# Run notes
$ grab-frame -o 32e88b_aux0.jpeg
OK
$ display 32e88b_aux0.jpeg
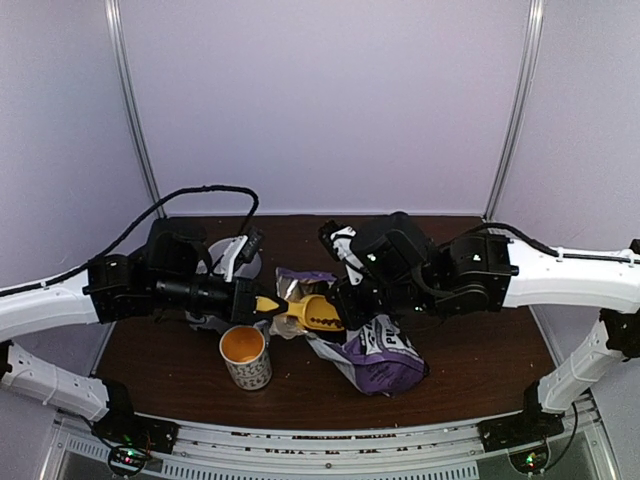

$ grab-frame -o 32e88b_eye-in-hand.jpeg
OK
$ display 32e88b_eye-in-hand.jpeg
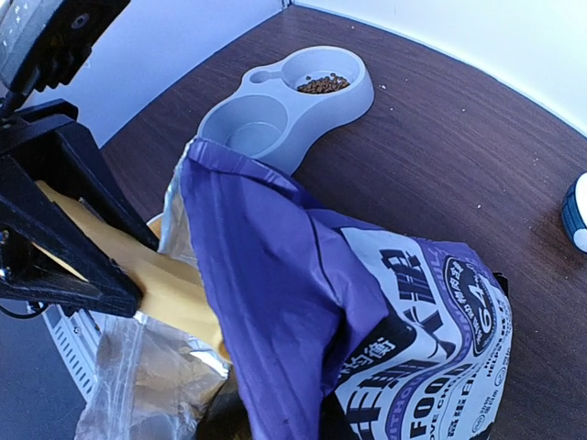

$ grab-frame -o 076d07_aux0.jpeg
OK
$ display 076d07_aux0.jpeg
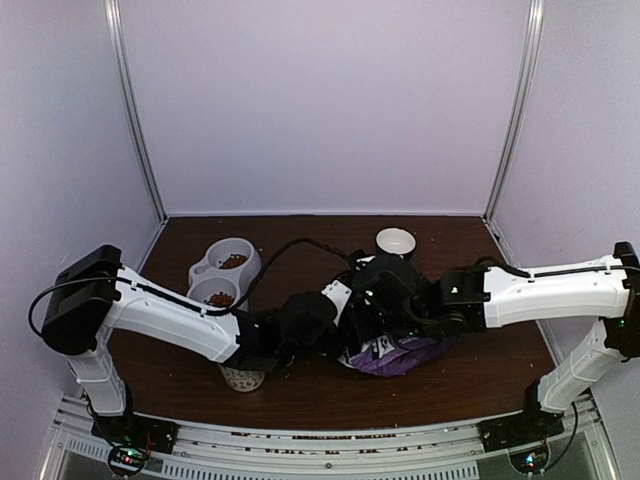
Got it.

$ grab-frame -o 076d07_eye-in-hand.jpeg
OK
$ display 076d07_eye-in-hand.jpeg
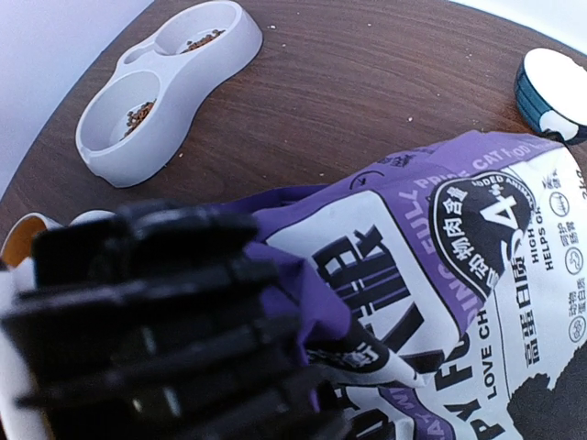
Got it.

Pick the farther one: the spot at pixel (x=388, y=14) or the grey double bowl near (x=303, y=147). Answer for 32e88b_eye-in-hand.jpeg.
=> spot at pixel (x=388, y=14)
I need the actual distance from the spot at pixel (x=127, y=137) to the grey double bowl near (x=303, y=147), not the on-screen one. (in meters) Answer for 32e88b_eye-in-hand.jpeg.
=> 0.344
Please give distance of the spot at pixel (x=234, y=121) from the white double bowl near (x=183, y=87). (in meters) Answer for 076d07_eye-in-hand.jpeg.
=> 0.075
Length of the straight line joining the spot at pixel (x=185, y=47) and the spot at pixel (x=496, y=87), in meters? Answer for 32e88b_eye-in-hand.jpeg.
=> 0.622
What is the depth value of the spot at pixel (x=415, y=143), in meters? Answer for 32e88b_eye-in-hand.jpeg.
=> 0.416
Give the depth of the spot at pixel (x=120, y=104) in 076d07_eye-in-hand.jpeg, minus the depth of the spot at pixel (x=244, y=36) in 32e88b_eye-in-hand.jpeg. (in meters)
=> -0.255
